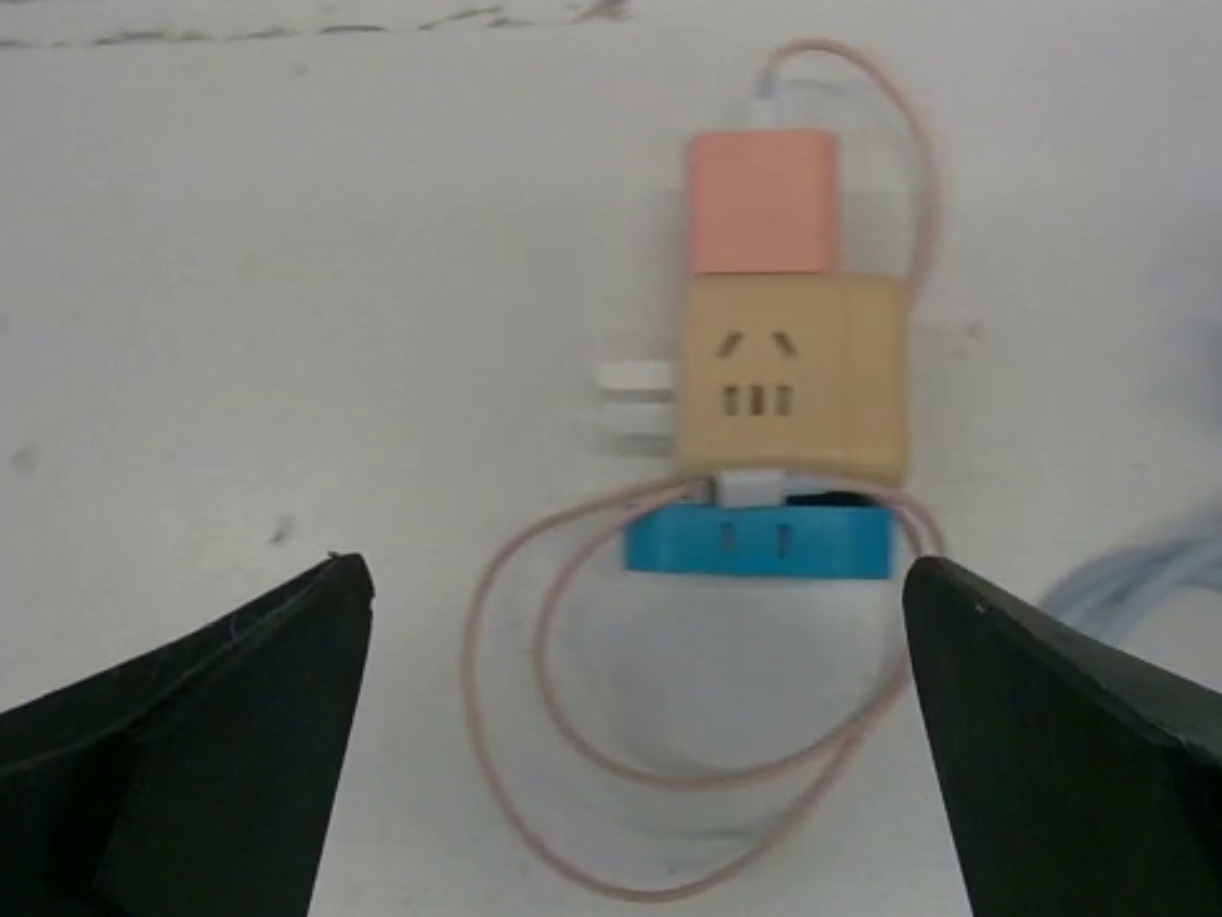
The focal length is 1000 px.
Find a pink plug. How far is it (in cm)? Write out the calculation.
Position in the image: (759, 205)
Endpoints: (689, 201), (837, 201)
Span in the image = 837 − 689 = 148 px
Real span ≈ 3.9 cm
Distance = focal length × real span / span in the image = 1000 × 3.9 / 148 = 26.4 cm
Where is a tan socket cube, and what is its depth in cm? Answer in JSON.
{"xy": [787, 379], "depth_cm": 23.9}
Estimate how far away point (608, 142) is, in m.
0.317
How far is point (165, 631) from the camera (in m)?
0.305
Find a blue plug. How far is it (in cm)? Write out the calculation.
Position in the image: (754, 537)
Endpoints: (623, 542), (893, 542)
Span in the image = 893 − 623 = 270 px
Real span ≈ 6.2 cm
Distance = focal length × real span / span in the image = 1000 × 6.2 / 270 = 23.0 cm
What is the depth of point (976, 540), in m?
0.295
